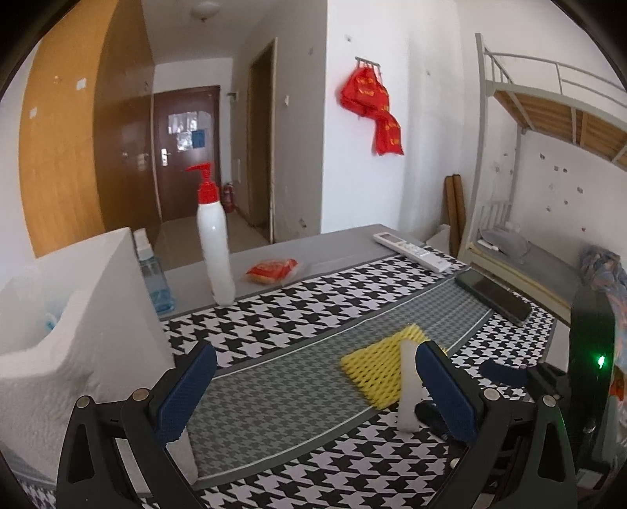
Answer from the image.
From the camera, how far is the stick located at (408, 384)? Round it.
approximately 0.21 m
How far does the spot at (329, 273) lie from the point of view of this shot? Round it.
approximately 0.42 m
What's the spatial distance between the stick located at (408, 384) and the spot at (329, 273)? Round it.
approximately 0.25 m
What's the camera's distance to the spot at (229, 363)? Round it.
approximately 0.24 m
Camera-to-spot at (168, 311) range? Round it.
approximately 0.31 m
